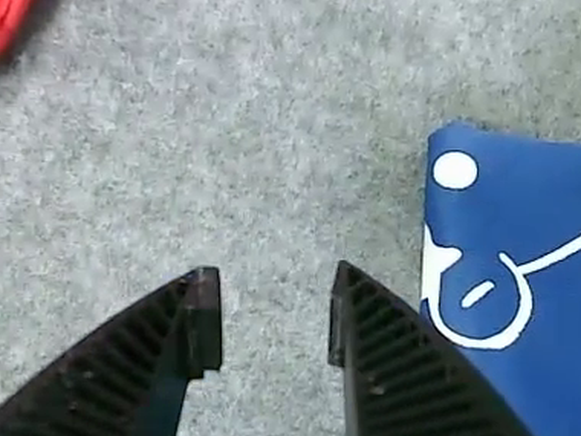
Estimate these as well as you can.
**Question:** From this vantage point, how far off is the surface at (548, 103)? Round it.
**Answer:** 20 centimetres

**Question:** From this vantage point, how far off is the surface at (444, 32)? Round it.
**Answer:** 20 centimetres

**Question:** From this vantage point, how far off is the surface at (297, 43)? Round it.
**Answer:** 19 centimetres

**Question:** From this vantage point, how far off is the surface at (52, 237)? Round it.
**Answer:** 19 centimetres

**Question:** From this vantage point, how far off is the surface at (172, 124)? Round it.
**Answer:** 19 centimetres

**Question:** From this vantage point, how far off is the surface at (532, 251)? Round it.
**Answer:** 20 centimetres

